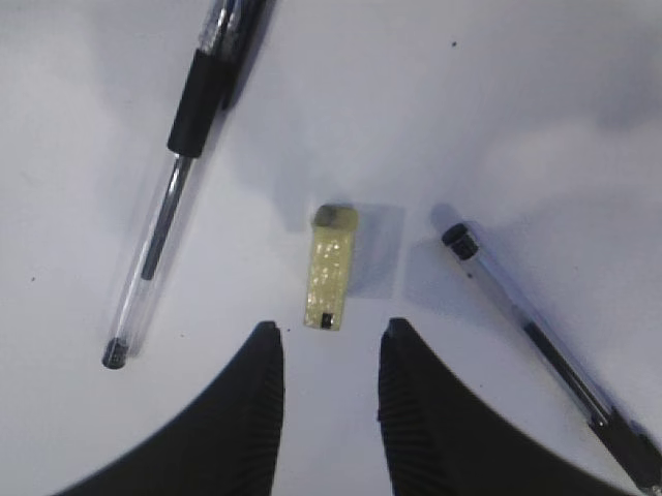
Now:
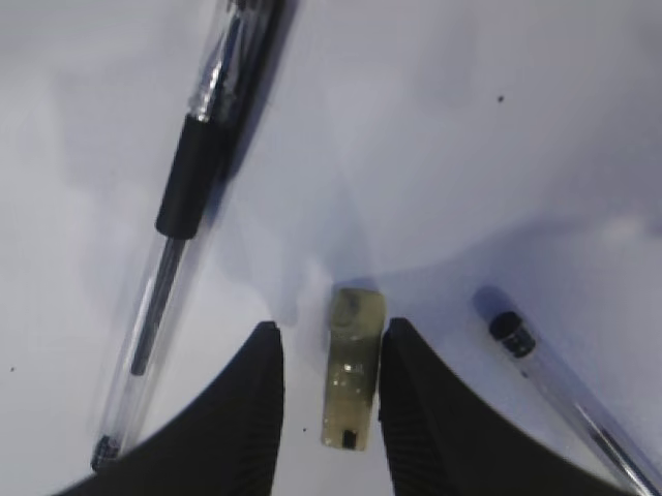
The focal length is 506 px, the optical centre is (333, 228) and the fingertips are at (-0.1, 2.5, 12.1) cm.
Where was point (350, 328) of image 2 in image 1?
[329, 228]
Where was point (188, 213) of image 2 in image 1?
[195, 136]
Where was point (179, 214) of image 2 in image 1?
[187, 136]
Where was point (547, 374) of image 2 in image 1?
[487, 275]
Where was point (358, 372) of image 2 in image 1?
[335, 264]
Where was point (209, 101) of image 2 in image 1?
[215, 38]
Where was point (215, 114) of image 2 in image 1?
[220, 49]
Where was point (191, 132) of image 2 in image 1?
[200, 65]
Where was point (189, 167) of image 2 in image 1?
[198, 94]
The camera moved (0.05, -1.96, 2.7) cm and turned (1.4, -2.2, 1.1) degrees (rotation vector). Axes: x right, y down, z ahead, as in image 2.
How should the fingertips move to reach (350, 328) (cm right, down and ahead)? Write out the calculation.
Match in image 1: (329, 228)
Lens distortion: small
With the camera's turn undone = (329, 228) rotated by (-1.4, 2.2, -1.1) degrees = (349, 240)
Shift in y = 240 - 328 = -88 px
Pixels from centre = 240 - 228 = 12 px
Depth = (focal length × move down - pixels from centre × move ahead) / shift = (506 × (-1.96) - 12 × 2.7) / (-88) = (-991.76 - 32.4) / (-88) = -1024.16 / (-88) = 11.6 cm
Right of the camera = (x - centre x) × depth / focal length = (350 - 333) × 11.6 / 506 = 0.4 cm
Down from the camera = (y - centre y) × depth / focal length = (328 - 228) × 11.6 / 506 = 2.3 cm
Offset = (right, down, depth) - fingertips = (0.4, 2.3, 11.6) - (-0.1, 2.5, 12.1) = (0.5, -0.2, -0.5) cm
Would the fingertips close on that exact spot? yes
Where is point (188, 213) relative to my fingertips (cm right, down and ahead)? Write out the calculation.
Match in image 1: (195, 136)
Lens distortion: small
With the camera's turn undone = (195, 136) rotated by (-1.4, 2.2, -1.1) degrees = (215, 152)
Shift in y = 152 - 213 = -61 px
Pixels from centre = 152 - 228 = -76 px
Depth = (focal length × move down - pixels from centre × move ahead) / shift = (506 × (-1.96) - (-76) × 2.7) / (-61) = (-991.76 - (-205.2)) / (-61) = -786.56 / (-61) = 12.9 cm
Right of the camera = (x - centre x) × depth / focal length = (188 - 333) × 12.9 / 506 = -3.7 cm
Down from the camera = (y - centre y) × depth / focal length = (213 - 228) × 12.9 / 506 = -0.4 cm
Offset = (right, down, depth) - fingertips = (-3.7, -0.4, 12.9) - (-0.1, 2.5, 12.1) = (-3.6, -2.9, 0.8) cm
Would the fingertips close on that exact spot? no
